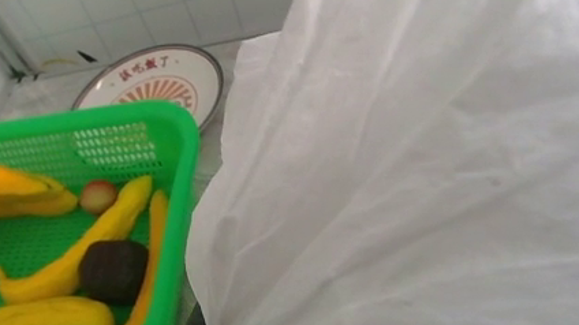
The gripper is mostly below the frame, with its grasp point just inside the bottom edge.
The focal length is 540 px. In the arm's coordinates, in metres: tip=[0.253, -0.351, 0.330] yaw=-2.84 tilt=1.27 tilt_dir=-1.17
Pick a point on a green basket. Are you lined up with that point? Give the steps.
Green basket: pixel (120, 142)
Spot straight below the gripper: (228, 319)
Error right in the picture ≈ -0.190 m
Error up in the picture ≈ 0.323 m
Picture right, in the arm's axes = (cos(yaw), sin(yaw)) = (cos(-2.84), sin(-2.84)) = (-0.955, -0.297)
Picture up, in the arm's axes = (-sin(yaw), cos(yaw)) = (0.297, -0.955)
Move = error right × picture right + error up × picture up = -0.190 × (-0.955, -0.297) + 0.323 × (0.297, -0.955) = (0.277, -0.252) m
Target = tip + move = (0.253, -0.351) + (0.277, -0.252) = (0.530, -0.603) m
Length of the move = √(0.277² + (-0.252)²) = 0.374 m
Lined up (within 0.02 m)? 0.374 ≥ 0.02, so no
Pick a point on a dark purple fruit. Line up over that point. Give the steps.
Dark purple fruit: pixel (111, 269)
Spot straight below the gripper: (228, 319)
Error right in the picture ≈ -0.186 m
Error up in the picture ≈ 0.188 m
Picture right, in the arm's axes = (cos(yaw), sin(yaw)) = (cos(-2.84), sin(-2.84)) = (-0.955, -0.297)
Picture up, in the arm's axes = (-sin(yaw), cos(yaw)) = (0.297, -0.955)
Move = error right × picture right + error up × picture up = -0.186 × (-0.955, -0.297) + 0.188 × (0.297, -0.955) = (0.233, -0.124) m
Target = tip + move = (0.253, -0.351) + (0.233, -0.124) = (0.486, -0.475) m
Length of the move = √(0.233² + (-0.124)²) = 0.264 m
Lined up before moving (within 0.02 m)? 0.264 ≥ 0.02, so no
